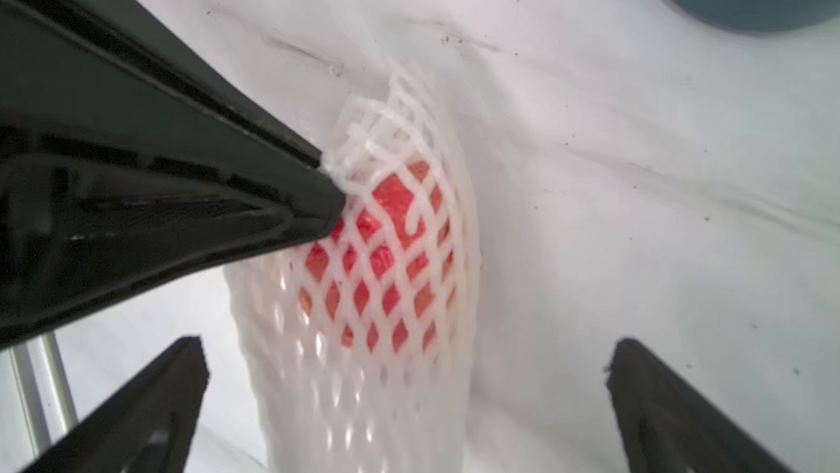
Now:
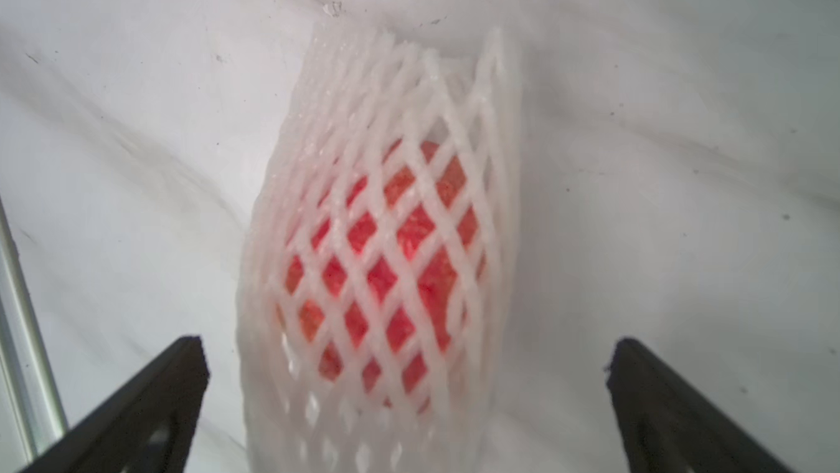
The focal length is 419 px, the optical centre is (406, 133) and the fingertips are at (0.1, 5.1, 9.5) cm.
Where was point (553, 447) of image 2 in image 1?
[543, 435]
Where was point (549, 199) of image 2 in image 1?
[522, 215]
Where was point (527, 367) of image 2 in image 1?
[514, 364]
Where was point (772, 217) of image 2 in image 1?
[696, 219]
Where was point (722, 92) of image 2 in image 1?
[649, 123]
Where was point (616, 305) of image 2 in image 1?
[582, 301]
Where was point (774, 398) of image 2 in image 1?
[715, 370]
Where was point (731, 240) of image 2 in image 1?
[667, 240]
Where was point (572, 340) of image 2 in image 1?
[549, 335]
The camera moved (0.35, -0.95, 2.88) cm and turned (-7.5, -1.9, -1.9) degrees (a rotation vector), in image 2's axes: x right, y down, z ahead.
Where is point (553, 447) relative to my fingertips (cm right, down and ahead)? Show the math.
Same point in image 1: (543, 435)
Lens distortion: small
Without the rotation = (543, 435) rotated by (7.5, 1.9, 1.9) degrees = (538, 365)
Disparity in y = 365 - 447 = -82 px
Pixels from centre = 365 - 133 = 232 px
Depth = (focal length * move down - pixels from centre * move ahead) / disparity = (419 * (-0.95) - 232 * 2.88) / (-82) = (-398.05 - 668.16) / (-82) = -1066.21 / (-82) = 13.0 cm
Right of the camera ~ 4.6 cm
Down from the camera ~ 9.1 cm
Offset = (right, down, depth) - fingertips = (4.6, 9.1, 13.0) - (0.1, 5.1, 9.5) = (4.5, 4.0, 3.5) cm
Between the fingers? no
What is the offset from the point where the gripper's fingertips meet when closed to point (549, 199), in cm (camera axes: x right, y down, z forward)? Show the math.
Same point in image 1: (522, 215)
Lens distortion: small, but non-square pixels can throw off triangulation
Depth by eye ~ 13.3 cm
Right of the camera = (x - centre x) * depth / focal length = (549 - 406) * 13.3 / 419 = 4.5 cm
Down from the camera = (y - centre y) * depth / focal length = (199 - 133) * 13.3 / 419 = 2.1 cm
Offset = (right, down, depth) - fingertips = (4.5, 2.1, 13.3) - (0.1, 5.1, 9.5) = (4.4, -3.0, 3.8) cm
Between the fingers? no
